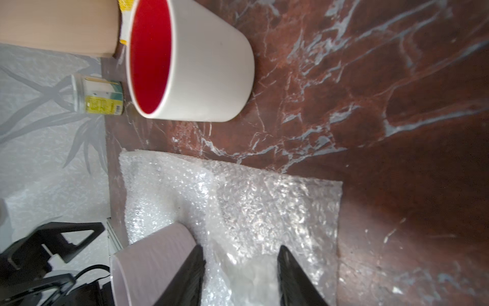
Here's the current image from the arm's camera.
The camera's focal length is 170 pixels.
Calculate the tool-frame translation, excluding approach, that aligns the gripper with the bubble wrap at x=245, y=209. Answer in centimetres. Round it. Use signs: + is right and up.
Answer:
(1, -4)
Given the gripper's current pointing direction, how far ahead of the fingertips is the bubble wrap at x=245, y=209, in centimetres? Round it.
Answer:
7
